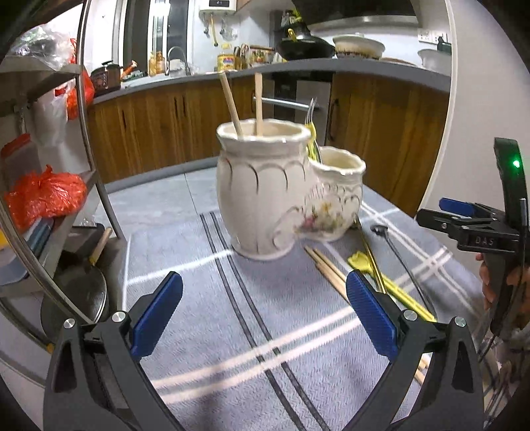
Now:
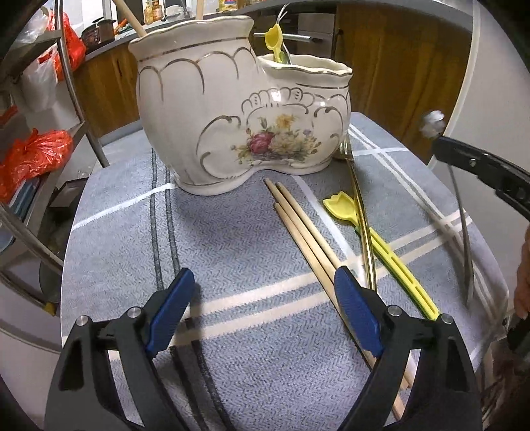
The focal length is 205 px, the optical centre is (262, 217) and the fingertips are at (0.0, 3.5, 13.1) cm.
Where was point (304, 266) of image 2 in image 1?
[344, 303]
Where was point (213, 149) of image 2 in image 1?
[283, 229]
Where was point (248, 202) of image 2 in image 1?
[297, 263]
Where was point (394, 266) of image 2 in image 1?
[400, 295]
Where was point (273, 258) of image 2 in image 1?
[323, 301]
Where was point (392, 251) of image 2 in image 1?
[397, 286]
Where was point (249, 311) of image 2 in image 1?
[316, 336]
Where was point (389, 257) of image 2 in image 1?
[396, 289]
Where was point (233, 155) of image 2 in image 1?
[291, 232]
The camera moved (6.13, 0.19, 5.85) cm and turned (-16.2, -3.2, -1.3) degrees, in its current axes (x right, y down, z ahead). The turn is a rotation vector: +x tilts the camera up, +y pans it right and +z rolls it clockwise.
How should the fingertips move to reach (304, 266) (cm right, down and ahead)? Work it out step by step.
Same point in image 1: (344, 303)
Lens distortion: too large to triangulate
Depth by eye ≈ 12.8 cm
Right of the camera ≈ 2.7 cm
Down from the camera ≈ 3.2 cm
From the fingertips = (right, down, depth) − fingertips = (2.7, 3.2, 12.8) − (0.0, 3.5, 13.1) = (2.7, -0.3, -0.3) cm
Between the fingers? maybe
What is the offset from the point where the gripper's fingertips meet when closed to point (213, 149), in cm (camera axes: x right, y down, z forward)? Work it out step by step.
Same point in image 1: (283, 229)
Lens distortion: small
With the camera's turn undone = (283, 229) rotated by (16.2, 3.2, 1.3) degrees = (296, 171)
Shift in x = 296 − 213 = 83 px
Pixels from centre = 296 − 262 = 34 px
Depth = (focal length × move right − pixels from centre × move ahead) / shift = (205 × 6.13 − 34 × 5.85) / 83 = (1256.65 − 198.9) / 83 = 1057.75 / 83 = 12.7 cm
Right of the camera ≈ -3.2 cm
Down from the camera ≈ -4.5 cm
From the fingertips = (right, down, depth) − fingertips = (-3.2, -4.5, 12.7) − (0.0, 3.5, 13.1) = (-3.2, -8.0, -0.4) cm
Between the fingers? no
